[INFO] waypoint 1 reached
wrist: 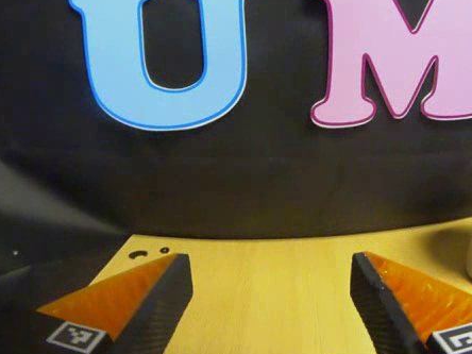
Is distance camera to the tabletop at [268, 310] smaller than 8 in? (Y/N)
N

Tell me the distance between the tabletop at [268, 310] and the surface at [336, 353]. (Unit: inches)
Roughly 5.3 in

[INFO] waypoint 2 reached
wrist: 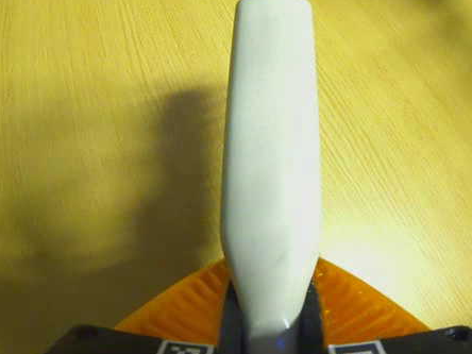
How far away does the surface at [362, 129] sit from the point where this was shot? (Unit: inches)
Roughly 9.9 in

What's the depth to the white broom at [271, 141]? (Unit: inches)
Roughly 4.7 in

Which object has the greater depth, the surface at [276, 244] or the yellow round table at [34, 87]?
The yellow round table at [34, 87]

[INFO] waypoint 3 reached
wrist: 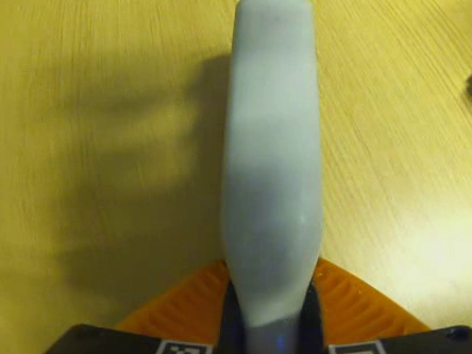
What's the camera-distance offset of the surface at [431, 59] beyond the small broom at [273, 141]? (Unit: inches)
Roughly 2.6 in

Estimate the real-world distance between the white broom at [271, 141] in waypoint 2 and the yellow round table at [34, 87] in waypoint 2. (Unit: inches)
Roughly 8.2 in

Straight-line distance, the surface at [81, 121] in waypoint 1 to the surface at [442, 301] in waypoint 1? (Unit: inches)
Roughly 22.9 in

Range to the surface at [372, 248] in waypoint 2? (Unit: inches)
Roughly 8.9 in

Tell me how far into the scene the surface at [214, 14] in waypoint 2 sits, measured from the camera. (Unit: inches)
Roughly 10.4 in

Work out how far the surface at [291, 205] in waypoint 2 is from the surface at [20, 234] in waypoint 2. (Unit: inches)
Roughly 7.4 in

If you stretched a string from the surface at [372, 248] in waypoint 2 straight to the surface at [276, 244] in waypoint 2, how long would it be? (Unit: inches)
Roughly 5.7 in

